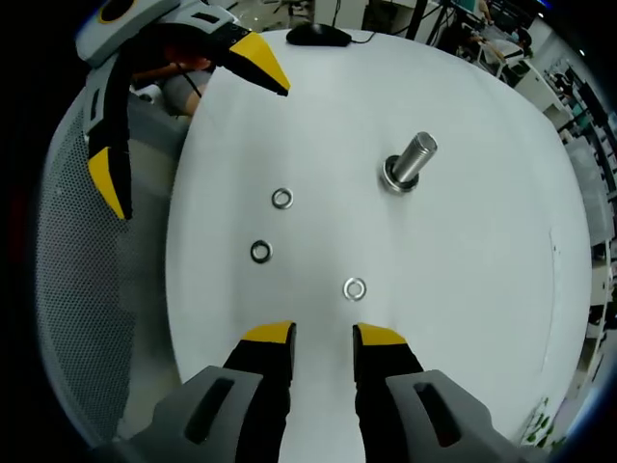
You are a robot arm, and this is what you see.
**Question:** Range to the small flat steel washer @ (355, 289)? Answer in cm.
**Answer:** 16.0 cm

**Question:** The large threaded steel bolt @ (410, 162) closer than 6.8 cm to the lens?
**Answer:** no

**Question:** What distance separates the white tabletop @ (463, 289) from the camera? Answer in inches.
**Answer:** 6.3 in

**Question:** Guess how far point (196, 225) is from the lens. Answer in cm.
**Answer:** 16.9 cm

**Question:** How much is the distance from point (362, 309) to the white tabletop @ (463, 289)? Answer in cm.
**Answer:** 10.8 cm

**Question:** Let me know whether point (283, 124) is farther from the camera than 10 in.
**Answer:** no

